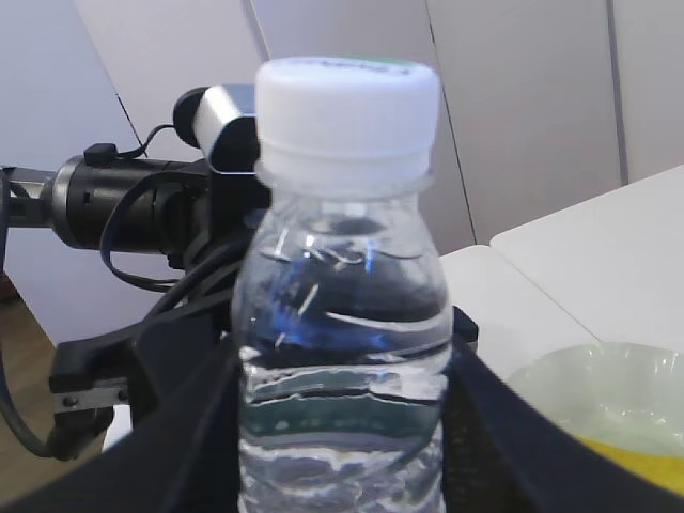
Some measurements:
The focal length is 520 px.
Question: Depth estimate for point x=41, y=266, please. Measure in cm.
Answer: Roughly 129.3 centimeters.

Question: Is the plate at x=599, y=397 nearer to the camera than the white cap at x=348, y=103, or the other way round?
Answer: The white cap.

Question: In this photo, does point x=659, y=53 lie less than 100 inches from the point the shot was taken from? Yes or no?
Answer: Yes.

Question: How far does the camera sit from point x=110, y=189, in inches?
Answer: Roughly 10.9 inches.

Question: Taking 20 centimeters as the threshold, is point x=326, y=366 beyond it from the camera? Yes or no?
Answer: No.

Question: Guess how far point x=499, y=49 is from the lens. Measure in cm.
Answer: Roughly 129.8 centimeters.

